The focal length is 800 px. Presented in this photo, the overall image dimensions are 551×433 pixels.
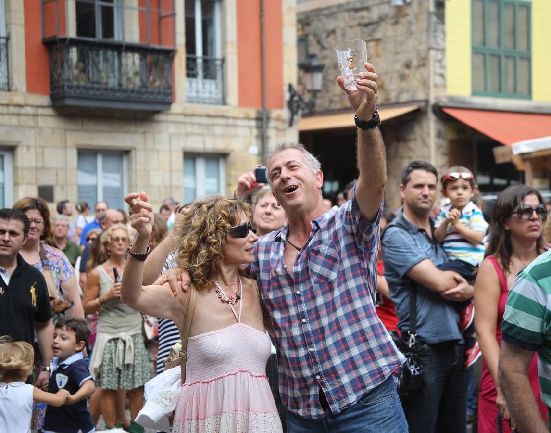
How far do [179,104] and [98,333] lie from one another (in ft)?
33.8

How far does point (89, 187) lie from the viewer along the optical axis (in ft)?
53.7

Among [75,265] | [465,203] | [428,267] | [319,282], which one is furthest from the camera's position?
[75,265]

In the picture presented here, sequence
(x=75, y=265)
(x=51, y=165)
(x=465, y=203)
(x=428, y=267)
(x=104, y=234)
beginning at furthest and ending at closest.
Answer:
(x=51, y=165) → (x=75, y=265) → (x=104, y=234) → (x=465, y=203) → (x=428, y=267)

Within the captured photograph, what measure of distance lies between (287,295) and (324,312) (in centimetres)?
19

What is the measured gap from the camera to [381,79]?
67.0 ft

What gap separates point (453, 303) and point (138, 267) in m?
2.49

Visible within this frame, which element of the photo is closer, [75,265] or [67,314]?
[67,314]

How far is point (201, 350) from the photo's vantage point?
11.7ft

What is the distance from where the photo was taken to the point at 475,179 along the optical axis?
66.1 ft

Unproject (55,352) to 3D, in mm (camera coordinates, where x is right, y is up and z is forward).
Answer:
(-1560, -967, 5707)

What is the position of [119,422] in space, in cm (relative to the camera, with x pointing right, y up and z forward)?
(-143, -190, 742)

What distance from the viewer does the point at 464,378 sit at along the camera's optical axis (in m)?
5.14

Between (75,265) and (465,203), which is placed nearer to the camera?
(465,203)

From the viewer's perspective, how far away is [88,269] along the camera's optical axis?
303 inches

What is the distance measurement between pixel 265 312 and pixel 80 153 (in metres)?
13.2

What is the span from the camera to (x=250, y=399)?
3545mm

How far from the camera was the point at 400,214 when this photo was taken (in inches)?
212

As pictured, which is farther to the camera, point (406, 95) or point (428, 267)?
point (406, 95)

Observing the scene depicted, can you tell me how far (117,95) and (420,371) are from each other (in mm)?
12146

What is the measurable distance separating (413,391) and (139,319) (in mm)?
3361

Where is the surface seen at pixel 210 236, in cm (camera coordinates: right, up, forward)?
(-29, -9, 367)

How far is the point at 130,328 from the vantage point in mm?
7469
